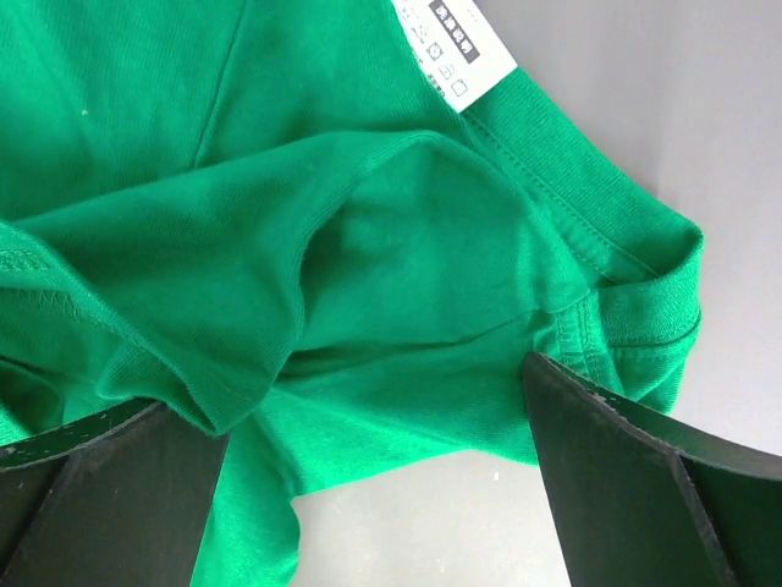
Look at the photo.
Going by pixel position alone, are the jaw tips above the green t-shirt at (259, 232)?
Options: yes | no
no
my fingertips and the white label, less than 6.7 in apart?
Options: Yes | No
Yes
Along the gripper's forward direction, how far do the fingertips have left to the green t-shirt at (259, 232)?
0.6 in.
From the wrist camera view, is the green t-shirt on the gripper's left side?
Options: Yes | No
Yes
